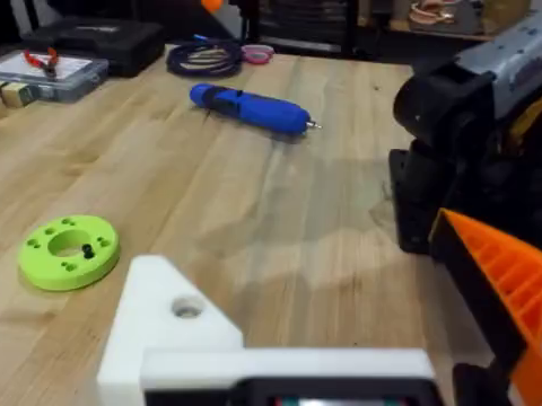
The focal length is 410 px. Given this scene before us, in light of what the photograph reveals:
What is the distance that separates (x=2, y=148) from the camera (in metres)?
0.539

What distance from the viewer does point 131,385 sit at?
0.103 m

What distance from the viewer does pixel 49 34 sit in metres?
0.760

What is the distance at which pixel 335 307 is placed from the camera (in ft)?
1.191

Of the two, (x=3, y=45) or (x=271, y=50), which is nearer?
(x=271, y=50)

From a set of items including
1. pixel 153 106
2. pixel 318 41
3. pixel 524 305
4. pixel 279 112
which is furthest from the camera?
pixel 318 41

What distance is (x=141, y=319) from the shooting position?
0.402 feet

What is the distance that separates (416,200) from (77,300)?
0.359 metres

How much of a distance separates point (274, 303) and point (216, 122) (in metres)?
0.359

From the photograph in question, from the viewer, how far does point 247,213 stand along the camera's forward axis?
0.459 m

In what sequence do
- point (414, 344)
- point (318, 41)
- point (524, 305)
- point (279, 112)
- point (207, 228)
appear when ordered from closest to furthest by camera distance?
point (524, 305) → point (414, 344) → point (207, 228) → point (279, 112) → point (318, 41)

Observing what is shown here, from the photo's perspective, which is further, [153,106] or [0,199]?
[153,106]

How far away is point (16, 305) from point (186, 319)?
291mm

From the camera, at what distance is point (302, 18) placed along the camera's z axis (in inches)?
64.09

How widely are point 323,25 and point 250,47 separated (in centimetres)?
83.9

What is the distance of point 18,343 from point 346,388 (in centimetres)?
30.9

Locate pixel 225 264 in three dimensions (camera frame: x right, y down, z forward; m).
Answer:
(-0.044, 0.059, 0.394)

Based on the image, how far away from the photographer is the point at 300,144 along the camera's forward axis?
0.592 m

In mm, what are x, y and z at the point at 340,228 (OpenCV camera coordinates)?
(74, 27, 450)

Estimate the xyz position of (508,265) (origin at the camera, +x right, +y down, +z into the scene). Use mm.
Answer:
(94, 25, 170)

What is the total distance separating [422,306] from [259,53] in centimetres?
65.7

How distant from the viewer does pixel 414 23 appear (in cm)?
167.4
